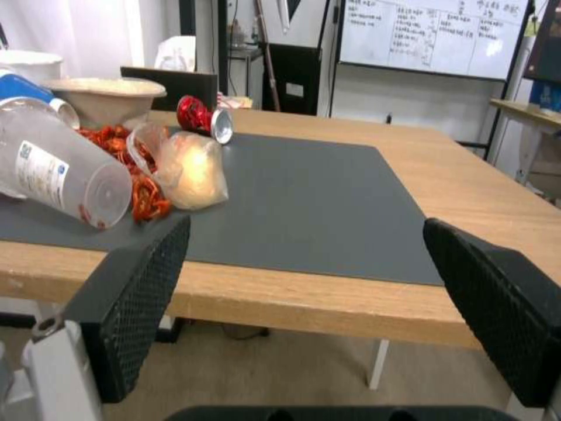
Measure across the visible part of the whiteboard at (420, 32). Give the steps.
True size ≈ 147.6 cm
Edge pixels: (342, 26), (517, 40)
Apparent size = √((517 - 342)² + (40 - 26)²) = 176 px
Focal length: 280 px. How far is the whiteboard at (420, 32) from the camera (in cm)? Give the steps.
Depth = focal length · true size / apparent size = 280 · 147.6 / 176 = 234.8 cm
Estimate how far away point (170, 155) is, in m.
0.324
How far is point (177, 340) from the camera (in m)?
1.148
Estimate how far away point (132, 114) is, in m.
0.533
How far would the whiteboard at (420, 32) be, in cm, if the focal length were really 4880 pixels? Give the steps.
Depth = focal length · true size / apparent size = 4880 · 147.6 / 176 = 4092.5 cm
